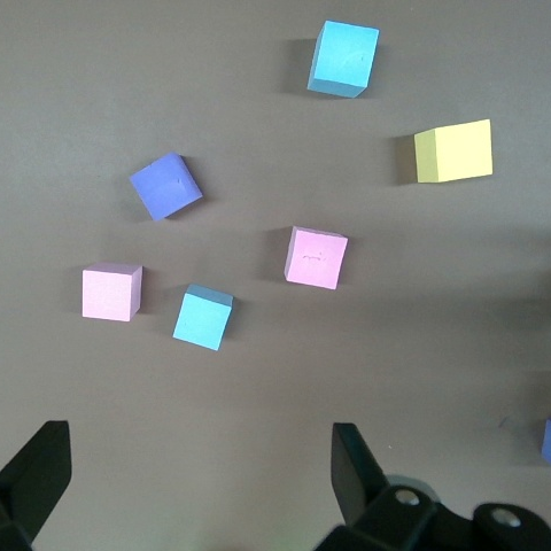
With respect to the purple block at (164, 184), is the pink block at (315, 251) on the right or the left as seen in the photo?
right

Which direction in the image should the small pink matte foam cube at (111, 286) move to be in line with the gripper? Say right or left.
right

In this photo, would you say the purple block at (164, 184) is down or up from the small pink matte foam cube at (111, 286)?
up

